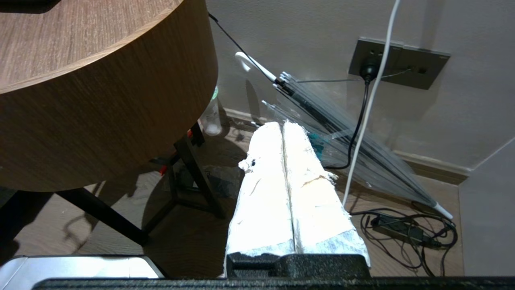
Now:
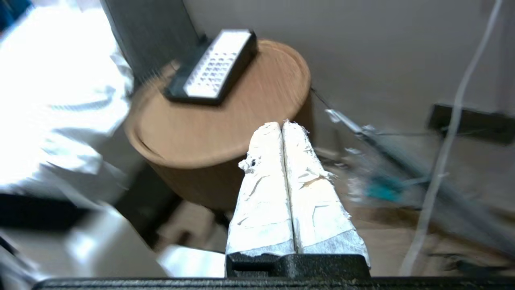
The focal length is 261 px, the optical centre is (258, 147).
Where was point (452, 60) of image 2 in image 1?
out of view
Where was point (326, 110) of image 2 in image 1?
[238, 53]
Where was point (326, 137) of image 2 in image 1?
[237, 91]
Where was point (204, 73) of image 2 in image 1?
out of view
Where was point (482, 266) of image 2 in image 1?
[395, 218]
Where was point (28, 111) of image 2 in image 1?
out of view
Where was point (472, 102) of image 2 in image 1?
[398, 36]
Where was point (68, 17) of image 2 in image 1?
out of view
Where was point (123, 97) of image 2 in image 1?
out of view
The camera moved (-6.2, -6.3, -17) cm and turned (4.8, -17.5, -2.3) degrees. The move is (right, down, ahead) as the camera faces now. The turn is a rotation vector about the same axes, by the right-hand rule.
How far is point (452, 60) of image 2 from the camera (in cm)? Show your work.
In image 1: out of view, so can't triangulate
Depth by eye ≈ 53.8 cm
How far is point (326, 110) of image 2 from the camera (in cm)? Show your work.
In image 1: (238, 53)
Lens distortion: small
Corrected for the turn = (238, 53) rotated by (-4.8, 17.5, 2.3) degrees = (322, 76)
Shift in y = 76 − 110 = -34 px
Pixels from centre = 76 − 147 = -71 px
Depth = (focal length × move down − pixels from centre × move ahead) / shift = (261 × (-6.3) − (-71) × (-17)) / (-34) = (-1644.3 − 1207) / (-34) = -2851.3 / (-34) = 83.9 cm
